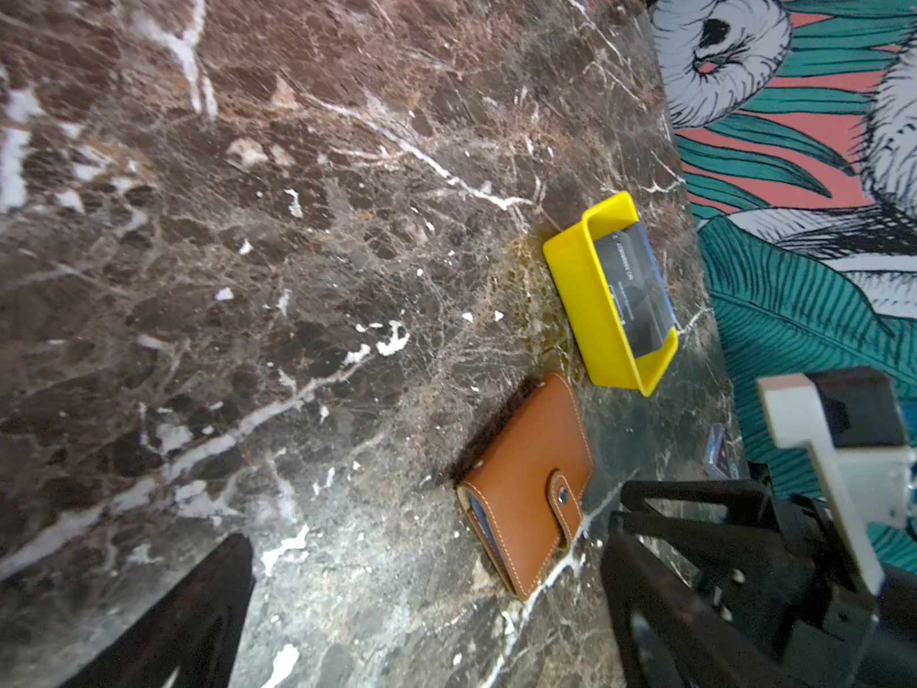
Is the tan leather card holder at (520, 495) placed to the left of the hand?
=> nope
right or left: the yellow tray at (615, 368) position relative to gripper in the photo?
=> right
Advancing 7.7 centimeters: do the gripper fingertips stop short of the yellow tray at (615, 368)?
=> yep
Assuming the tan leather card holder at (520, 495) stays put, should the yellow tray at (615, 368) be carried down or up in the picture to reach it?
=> down
